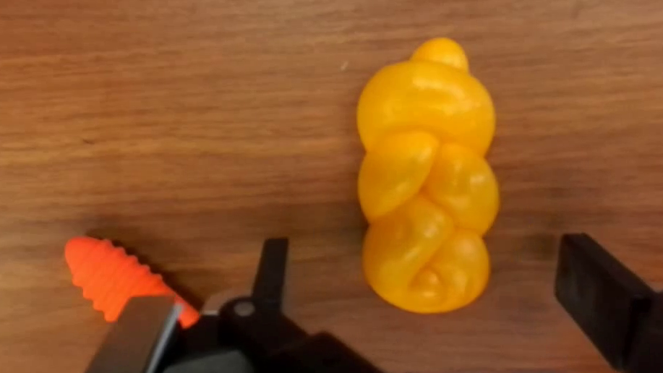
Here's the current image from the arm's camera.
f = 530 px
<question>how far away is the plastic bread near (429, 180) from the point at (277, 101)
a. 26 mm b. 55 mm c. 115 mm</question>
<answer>b</answer>
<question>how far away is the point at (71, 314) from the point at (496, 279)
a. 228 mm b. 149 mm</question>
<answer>b</answer>
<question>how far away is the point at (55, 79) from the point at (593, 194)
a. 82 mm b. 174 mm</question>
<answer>b</answer>
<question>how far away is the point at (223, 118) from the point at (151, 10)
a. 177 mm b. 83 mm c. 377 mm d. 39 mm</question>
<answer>d</answer>
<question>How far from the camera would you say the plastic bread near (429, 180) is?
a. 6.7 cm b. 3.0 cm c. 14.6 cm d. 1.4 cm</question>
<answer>c</answer>
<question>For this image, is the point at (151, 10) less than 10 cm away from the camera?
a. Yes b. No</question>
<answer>b</answer>
